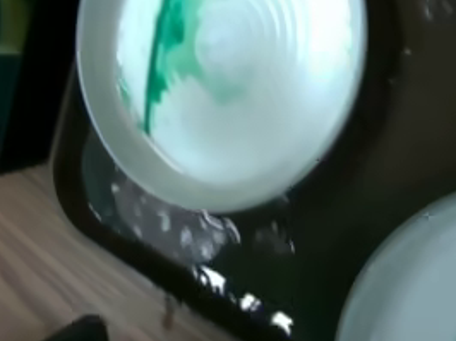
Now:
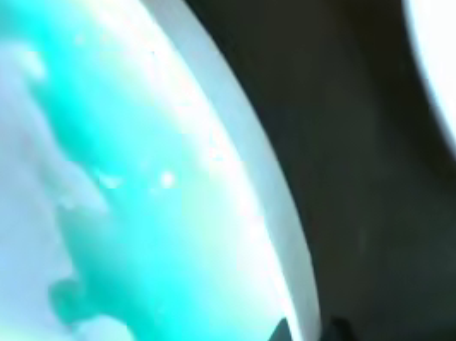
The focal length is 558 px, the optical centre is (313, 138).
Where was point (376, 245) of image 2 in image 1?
out of view
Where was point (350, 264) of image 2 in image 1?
[439, 118]
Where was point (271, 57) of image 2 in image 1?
out of view
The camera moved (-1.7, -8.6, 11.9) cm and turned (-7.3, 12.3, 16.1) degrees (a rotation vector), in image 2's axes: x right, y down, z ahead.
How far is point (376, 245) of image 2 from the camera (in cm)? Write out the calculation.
Match in image 1: out of view, so can't triangulate
Depth by eye ≈ 14.7 cm
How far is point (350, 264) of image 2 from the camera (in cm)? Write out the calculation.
Match in image 1: (439, 118)
Lens distortion: small
Without the rotation = (439, 118) rotated by (7.3, -12.3, -16.1) degrees = (299, 31)
Shift in y = 31 - 264 = -233 px
Pixels from centre = 31 - 138 = -107 px
Depth = (focal length · move down - pixels from centre · move ahead) / shift = (558 · (-8.6) - (-107) · 11.9) / (-233) = (-4798.8 - (-1273.3)) / (-233) = -3525.5 / (-233) = 15.1 cm
